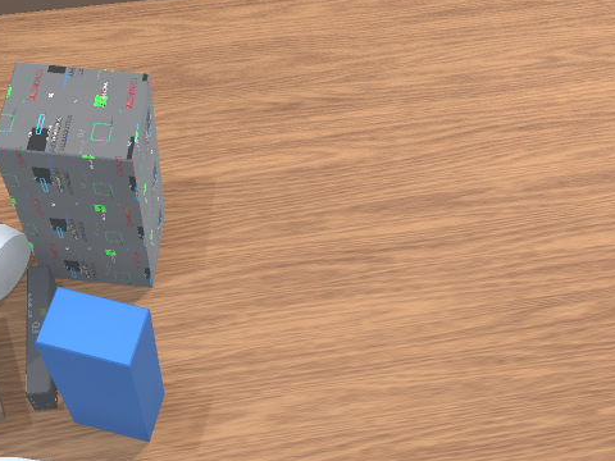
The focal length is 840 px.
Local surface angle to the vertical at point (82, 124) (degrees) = 90
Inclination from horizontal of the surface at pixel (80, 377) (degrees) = 90
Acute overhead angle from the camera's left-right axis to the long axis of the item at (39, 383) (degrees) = 81
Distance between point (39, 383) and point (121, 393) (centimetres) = 7.9
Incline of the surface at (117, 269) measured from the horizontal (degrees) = 90
